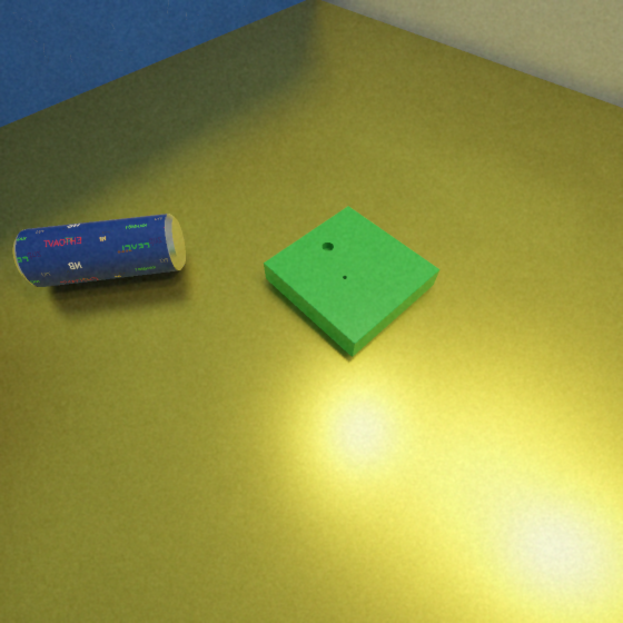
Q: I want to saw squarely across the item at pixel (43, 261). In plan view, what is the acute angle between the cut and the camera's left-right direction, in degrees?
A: about 81°
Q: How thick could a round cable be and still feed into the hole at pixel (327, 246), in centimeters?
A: about 1.1 cm
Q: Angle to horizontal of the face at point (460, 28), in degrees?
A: about 90°
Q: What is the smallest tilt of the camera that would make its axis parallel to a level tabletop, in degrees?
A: about 57°
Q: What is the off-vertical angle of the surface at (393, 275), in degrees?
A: about 90°
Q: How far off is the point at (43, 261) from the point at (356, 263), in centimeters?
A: about 27.1 cm
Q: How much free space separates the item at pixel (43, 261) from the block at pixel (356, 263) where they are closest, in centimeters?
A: about 7.7 cm
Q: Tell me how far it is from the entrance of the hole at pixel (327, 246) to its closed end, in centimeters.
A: about 0.8 cm
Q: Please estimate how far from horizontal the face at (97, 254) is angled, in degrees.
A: about 51°
